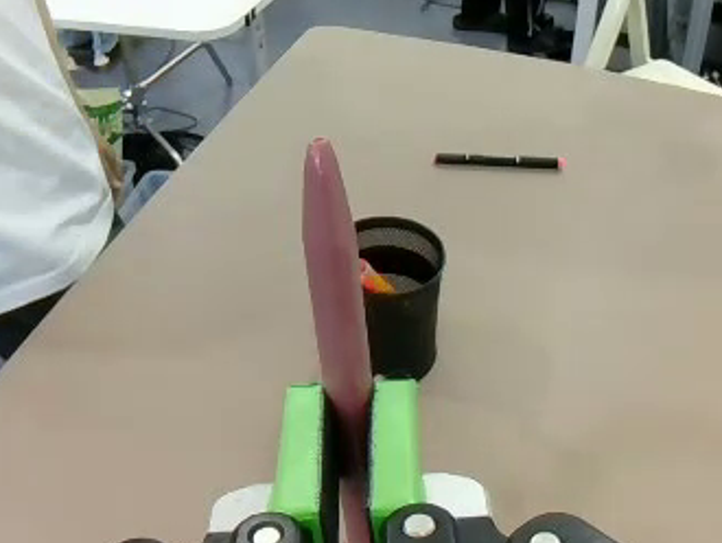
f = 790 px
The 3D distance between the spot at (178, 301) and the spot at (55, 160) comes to 21.2 cm.
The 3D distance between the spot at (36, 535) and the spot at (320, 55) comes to 69.8 cm.
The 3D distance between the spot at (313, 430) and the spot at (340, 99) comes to 80.1 cm.
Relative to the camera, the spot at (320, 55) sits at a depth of 98.9 cm.
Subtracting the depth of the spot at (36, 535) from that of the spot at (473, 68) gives 47.4 cm.
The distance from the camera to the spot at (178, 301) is 65.8 cm.
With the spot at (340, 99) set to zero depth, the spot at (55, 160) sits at -16.6 cm.
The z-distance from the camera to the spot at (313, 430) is 13.4 cm.
